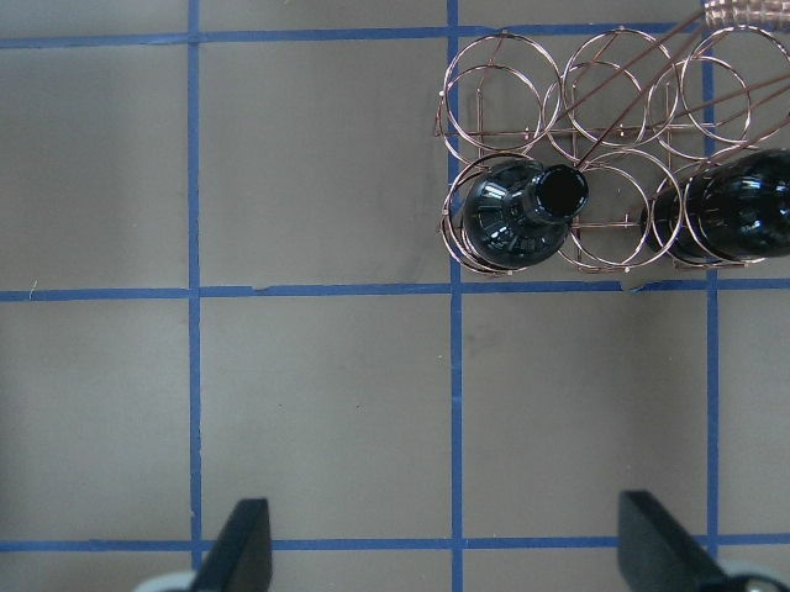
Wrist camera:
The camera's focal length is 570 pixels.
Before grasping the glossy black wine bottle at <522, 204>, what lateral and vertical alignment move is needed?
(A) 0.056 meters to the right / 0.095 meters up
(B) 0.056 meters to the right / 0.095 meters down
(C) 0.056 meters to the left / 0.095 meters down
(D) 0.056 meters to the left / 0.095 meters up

A

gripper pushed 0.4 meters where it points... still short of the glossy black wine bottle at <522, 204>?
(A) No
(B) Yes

A

